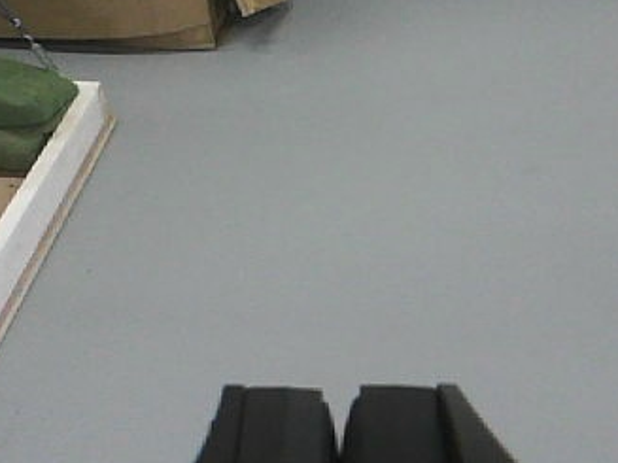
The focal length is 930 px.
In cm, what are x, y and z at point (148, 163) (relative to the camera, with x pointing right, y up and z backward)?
(-29.7, 12.7, -174.3)

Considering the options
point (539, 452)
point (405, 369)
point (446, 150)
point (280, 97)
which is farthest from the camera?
point (280, 97)

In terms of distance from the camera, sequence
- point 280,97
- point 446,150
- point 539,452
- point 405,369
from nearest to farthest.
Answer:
point 539,452
point 405,369
point 446,150
point 280,97

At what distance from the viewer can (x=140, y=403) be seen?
4.242 ft

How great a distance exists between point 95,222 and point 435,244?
57.9 cm

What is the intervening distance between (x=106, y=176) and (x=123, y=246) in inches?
8.35

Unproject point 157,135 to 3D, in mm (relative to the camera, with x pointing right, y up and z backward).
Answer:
(-292, 187, -1816)

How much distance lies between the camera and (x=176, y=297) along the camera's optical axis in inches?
57.23

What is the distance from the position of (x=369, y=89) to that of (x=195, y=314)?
28.42 inches

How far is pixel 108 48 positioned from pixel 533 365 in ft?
4.098

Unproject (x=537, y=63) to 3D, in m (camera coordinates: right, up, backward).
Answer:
(0.492, 0.362, -1.990)

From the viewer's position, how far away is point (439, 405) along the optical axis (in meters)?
0.135

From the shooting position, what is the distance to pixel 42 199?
1544 millimetres

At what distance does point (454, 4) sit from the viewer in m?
2.219

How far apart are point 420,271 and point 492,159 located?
13.58 inches

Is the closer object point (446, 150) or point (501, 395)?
point (501, 395)

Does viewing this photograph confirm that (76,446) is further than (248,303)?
No

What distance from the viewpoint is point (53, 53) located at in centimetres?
209.2

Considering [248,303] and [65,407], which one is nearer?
[65,407]

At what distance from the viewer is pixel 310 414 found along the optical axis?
5.12 inches

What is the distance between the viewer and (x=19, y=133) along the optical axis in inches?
64.91

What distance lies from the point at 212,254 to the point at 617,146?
0.787m

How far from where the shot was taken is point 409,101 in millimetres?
1884
